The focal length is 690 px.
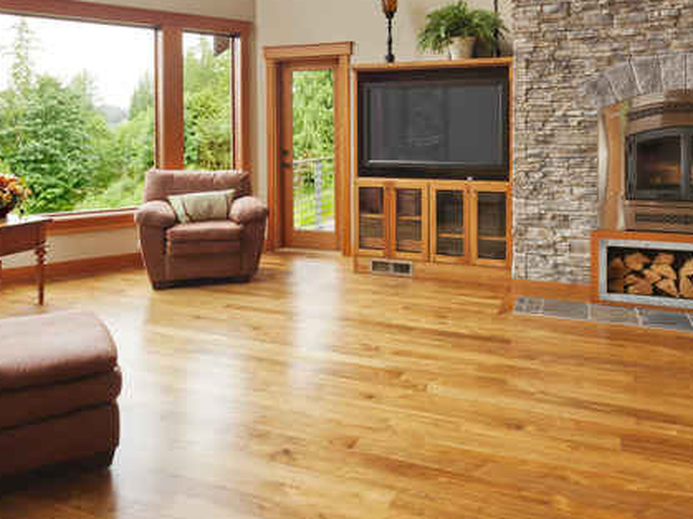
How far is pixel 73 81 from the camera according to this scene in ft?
19.1

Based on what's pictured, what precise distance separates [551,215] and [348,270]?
191cm

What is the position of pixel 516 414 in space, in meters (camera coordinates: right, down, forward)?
(0.71, 0.64, 2.93)

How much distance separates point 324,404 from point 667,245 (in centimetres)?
280

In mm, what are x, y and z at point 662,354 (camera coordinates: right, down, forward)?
(1681, 503, 3778)

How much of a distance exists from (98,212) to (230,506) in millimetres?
4475

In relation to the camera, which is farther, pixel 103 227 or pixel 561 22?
pixel 103 227

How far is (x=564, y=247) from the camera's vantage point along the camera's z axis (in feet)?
16.1

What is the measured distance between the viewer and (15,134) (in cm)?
556

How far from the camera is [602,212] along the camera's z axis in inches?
187

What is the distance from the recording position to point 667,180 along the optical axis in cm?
461

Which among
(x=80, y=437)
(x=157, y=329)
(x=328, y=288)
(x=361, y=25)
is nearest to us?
(x=80, y=437)

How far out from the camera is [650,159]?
15.2 feet

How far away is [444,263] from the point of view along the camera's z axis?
5684 mm

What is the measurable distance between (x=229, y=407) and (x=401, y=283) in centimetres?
279

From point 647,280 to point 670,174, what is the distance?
2.36ft

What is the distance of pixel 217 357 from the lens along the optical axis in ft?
11.9

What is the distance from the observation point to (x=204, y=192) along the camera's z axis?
5676mm

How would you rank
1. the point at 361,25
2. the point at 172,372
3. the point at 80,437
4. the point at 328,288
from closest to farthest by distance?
1. the point at 80,437
2. the point at 172,372
3. the point at 328,288
4. the point at 361,25

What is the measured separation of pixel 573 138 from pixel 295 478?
3.35 metres

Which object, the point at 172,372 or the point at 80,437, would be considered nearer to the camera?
the point at 80,437

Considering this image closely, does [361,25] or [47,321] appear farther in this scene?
[361,25]

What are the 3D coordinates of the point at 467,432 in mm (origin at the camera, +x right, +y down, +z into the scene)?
(469, 674, 2748)
